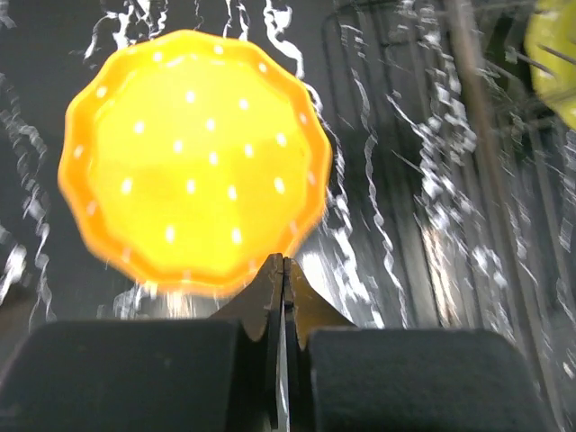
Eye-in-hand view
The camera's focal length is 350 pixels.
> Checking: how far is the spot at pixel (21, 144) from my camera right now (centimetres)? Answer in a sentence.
From the lens, the spot at pixel (21, 144) is about 26.4 cm away.
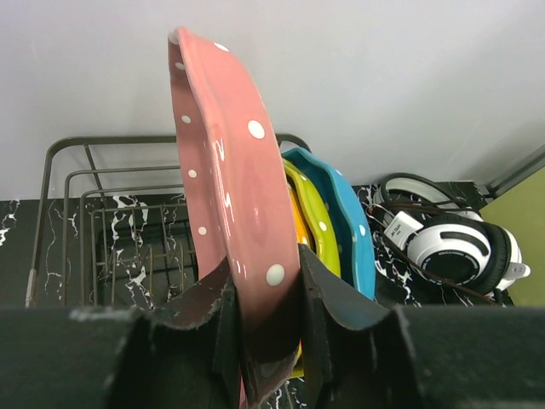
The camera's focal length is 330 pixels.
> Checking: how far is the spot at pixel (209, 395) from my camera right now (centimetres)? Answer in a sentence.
From the lens, the spot at pixel (209, 395) is about 6.8 cm away.
